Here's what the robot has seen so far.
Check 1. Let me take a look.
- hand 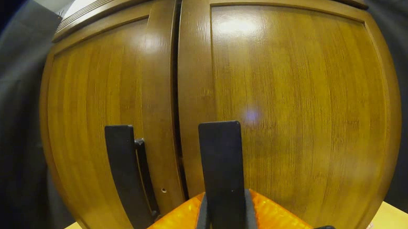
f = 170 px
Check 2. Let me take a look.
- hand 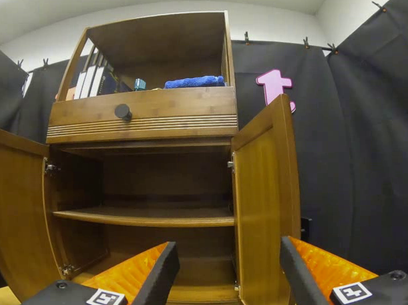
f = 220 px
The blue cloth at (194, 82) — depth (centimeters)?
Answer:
59.4
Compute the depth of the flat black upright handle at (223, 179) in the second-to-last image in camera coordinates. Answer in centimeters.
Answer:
10.7
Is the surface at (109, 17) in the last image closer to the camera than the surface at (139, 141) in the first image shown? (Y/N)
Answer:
N
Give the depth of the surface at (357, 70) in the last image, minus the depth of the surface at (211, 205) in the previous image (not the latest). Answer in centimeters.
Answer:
80.5
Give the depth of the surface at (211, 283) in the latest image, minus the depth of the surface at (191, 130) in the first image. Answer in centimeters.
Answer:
47.5
